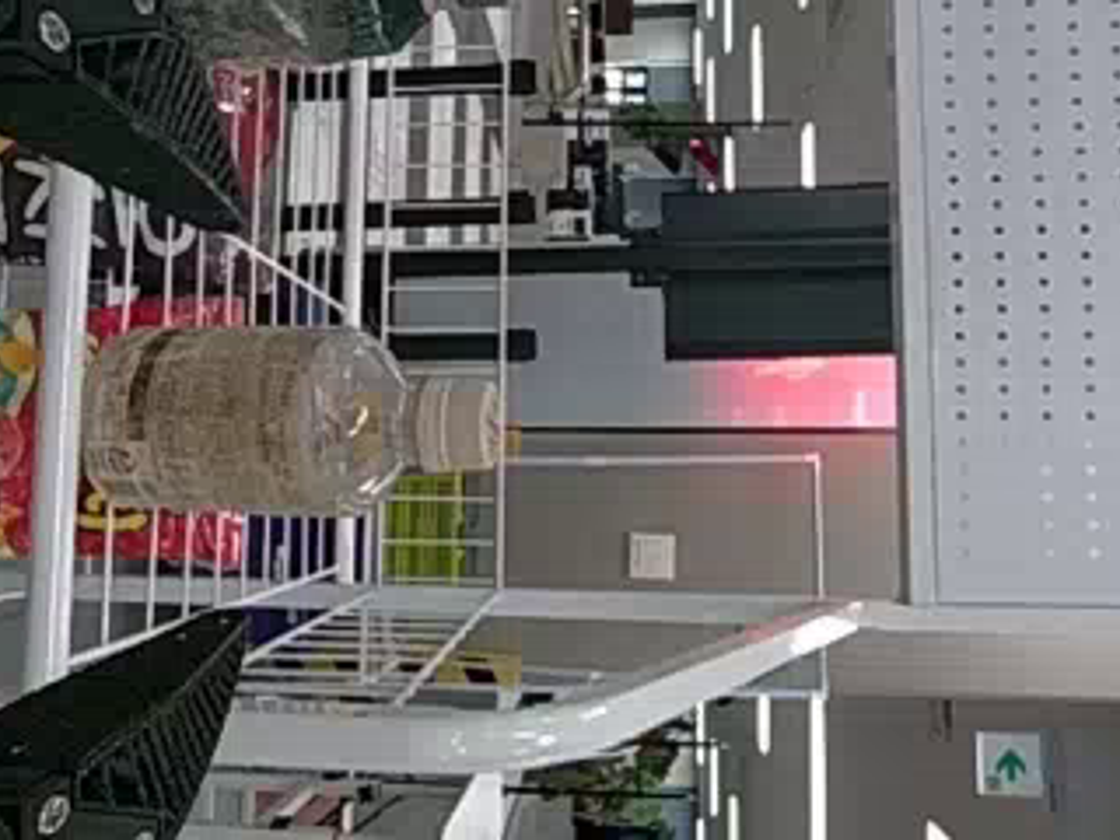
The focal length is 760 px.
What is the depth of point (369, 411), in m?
0.235
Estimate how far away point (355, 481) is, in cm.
23.6
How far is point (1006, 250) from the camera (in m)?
0.452
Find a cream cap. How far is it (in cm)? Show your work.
Location: (460, 425)
Edges: (460, 383), (460, 470)
Size in pixels = 470 - 383 = 87 px
Real size ≈ 2.8 cm
Depth = focal length * real size / size in pixels = 760 * 2.8 / 87 = 24.5 cm
